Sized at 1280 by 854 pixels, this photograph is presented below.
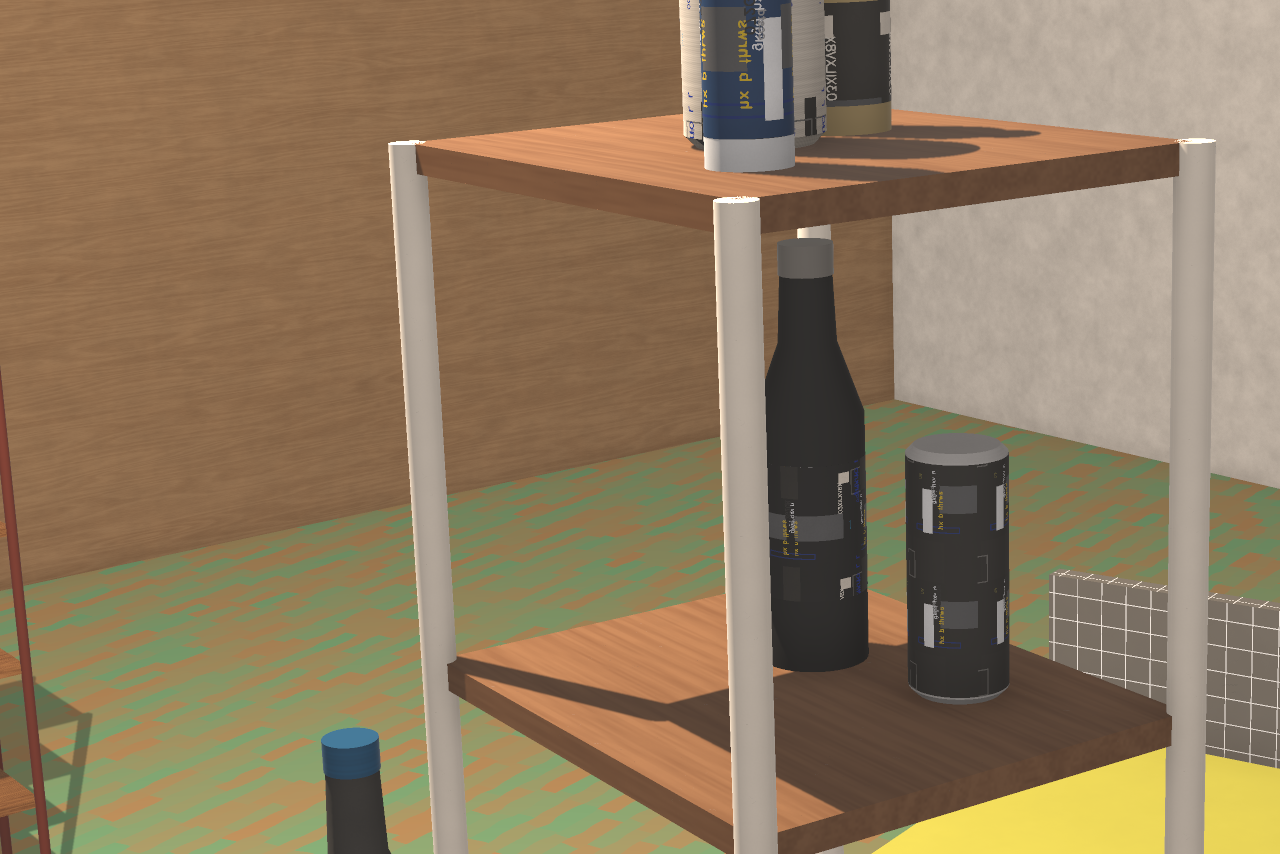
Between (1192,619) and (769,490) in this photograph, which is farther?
(769,490)

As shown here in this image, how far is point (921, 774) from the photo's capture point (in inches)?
44.68

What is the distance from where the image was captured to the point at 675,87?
5.52 meters

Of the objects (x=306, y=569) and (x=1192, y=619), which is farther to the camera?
(x=306, y=569)

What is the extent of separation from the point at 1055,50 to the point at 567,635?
4.30m

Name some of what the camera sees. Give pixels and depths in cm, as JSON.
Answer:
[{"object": "can", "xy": [957, 567], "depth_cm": 120.4}]

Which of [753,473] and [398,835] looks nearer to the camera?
[753,473]

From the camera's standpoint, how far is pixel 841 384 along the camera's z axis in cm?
126.0

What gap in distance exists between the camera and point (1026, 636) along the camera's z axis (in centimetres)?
422.2

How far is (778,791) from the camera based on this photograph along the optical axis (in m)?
1.12

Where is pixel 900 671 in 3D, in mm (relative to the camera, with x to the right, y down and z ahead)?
(141, 132, 1279)

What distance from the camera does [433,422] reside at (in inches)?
50.76

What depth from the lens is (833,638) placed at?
50.38 inches

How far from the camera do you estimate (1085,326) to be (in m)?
5.50

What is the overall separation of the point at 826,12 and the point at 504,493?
4.17 meters

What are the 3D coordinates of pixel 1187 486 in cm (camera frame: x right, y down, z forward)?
(27.0, 2.9, 116.5)

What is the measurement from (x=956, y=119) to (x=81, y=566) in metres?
3.84

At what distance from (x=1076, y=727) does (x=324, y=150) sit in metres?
3.99
